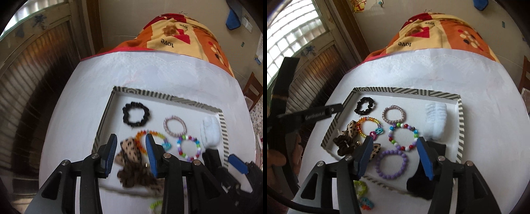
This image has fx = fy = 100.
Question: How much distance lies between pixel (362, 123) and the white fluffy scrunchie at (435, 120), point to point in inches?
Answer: 7 inches.

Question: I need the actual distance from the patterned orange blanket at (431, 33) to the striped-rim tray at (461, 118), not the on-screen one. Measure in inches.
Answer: 15 inches.

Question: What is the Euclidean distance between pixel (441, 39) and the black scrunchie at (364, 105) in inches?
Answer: 15 inches.

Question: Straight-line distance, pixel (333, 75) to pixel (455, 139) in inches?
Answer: 26 inches.

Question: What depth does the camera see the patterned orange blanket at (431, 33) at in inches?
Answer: 12 inches.

